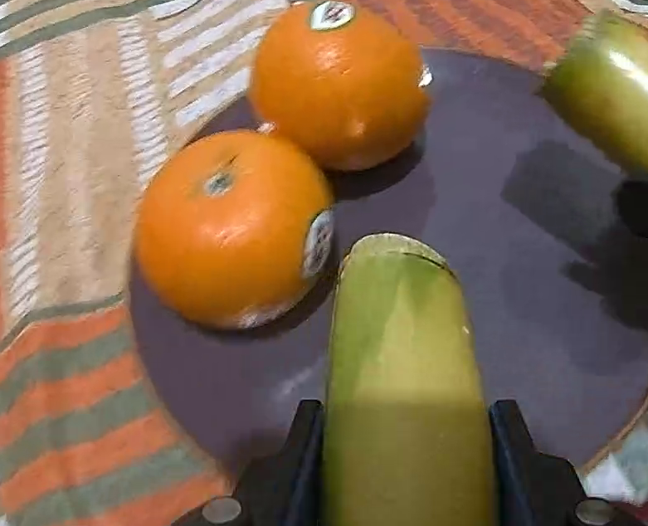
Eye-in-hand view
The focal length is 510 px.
For this photo, is the point at x=552, y=146 or the point at x=83, y=134 closer to the camera?
[1] the point at x=83, y=134 [2] the point at x=552, y=146
2

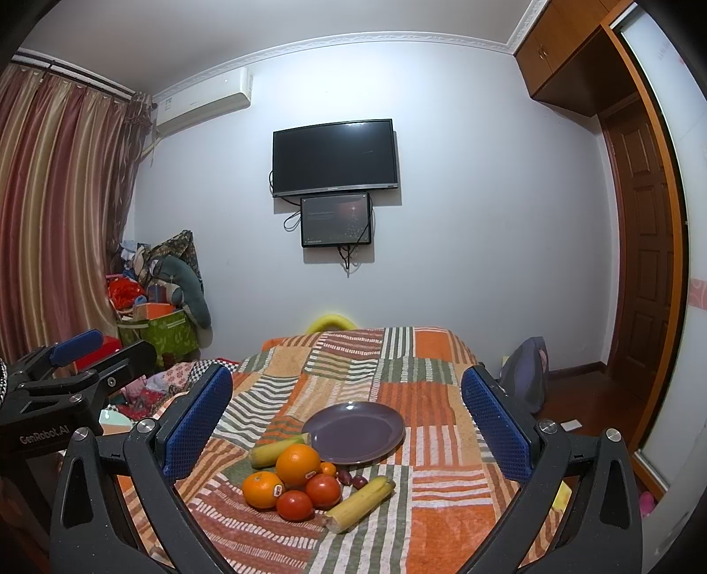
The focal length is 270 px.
For this photo, is the point at x=344, y=164 or the point at x=135, y=179 closer to the camera?
[1] the point at x=344, y=164 [2] the point at x=135, y=179
1

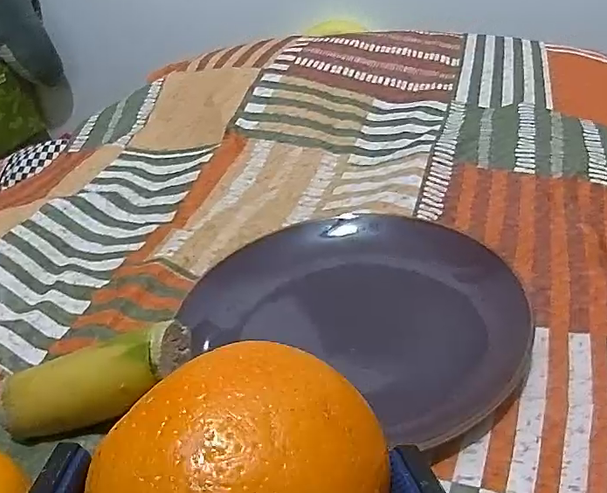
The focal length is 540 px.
For this photo, is the point at x=556, y=269 or the point at x=511, y=49 closer to the camera?
[1] the point at x=556, y=269 [2] the point at x=511, y=49
1

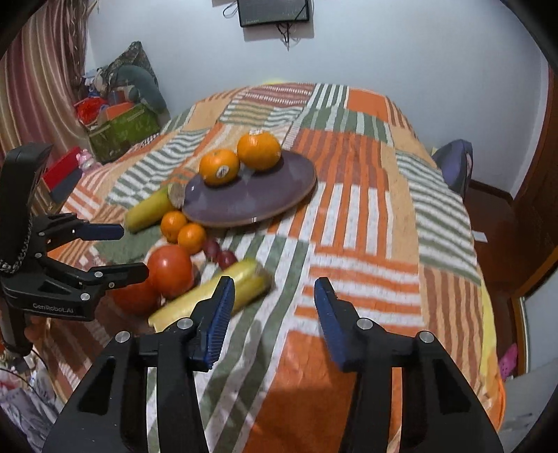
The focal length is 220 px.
For this photo, is the point at x=234, y=141 or the point at x=264, y=297 closer to the camera?
[1] the point at x=234, y=141 [2] the point at x=264, y=297
2

